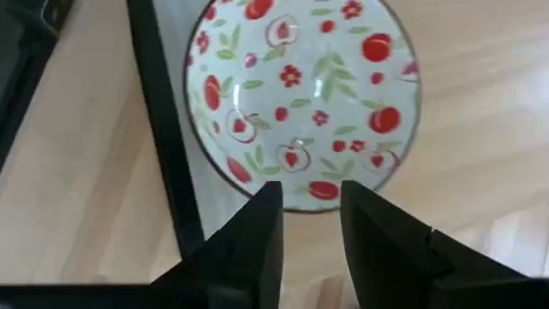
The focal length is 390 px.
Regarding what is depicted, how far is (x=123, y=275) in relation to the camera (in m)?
0.35

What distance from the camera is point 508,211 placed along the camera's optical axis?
288mm

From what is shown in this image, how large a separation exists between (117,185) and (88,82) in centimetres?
9.3

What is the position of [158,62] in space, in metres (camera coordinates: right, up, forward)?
(-0.053, 0.043, 0.180)

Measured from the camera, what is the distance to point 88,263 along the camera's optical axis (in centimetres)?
33.8

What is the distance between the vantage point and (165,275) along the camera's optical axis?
0.204 feet

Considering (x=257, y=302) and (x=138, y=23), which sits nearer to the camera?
(x=257, y=302)

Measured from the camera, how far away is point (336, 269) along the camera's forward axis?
24.7cm

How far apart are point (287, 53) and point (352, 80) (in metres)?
0.04

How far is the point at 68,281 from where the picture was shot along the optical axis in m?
0.33

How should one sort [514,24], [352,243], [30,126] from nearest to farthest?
[352,243]
[514,24]
[30,126]

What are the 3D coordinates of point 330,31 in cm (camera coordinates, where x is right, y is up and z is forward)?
(2.9, 6.4, 20.2)

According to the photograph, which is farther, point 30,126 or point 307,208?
point 30,126

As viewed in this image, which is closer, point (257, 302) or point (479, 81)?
point (257, 302)

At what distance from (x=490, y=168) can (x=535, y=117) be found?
2.35 inches

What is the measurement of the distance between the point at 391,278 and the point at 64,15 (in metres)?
0.34

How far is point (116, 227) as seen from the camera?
1.130 feet

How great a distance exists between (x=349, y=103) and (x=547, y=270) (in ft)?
1.45

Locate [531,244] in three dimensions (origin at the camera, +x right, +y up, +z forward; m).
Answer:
(0.317, -0.111, 0.475)

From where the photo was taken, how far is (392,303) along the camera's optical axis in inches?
2.81

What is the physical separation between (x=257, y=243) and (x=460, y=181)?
0.24m

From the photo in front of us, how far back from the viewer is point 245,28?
0.615 feet

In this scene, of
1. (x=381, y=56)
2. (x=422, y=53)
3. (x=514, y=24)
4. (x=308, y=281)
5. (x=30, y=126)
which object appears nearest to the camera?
(x=381, y=56)
